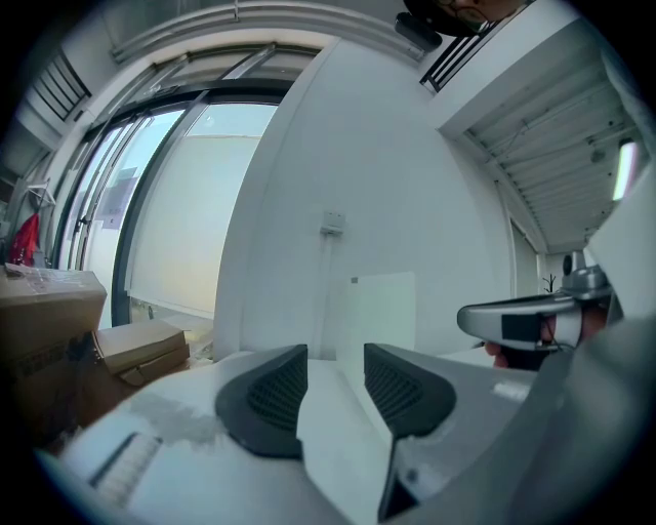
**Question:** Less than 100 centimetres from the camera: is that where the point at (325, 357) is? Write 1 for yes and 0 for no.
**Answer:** 1

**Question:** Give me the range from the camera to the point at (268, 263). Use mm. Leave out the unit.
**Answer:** 519

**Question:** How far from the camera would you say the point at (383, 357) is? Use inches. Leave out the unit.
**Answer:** 2.9

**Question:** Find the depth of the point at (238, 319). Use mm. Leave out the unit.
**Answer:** 461

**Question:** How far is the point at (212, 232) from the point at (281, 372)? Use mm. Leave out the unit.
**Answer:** 978

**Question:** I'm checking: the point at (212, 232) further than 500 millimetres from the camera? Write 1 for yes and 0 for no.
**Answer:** 1

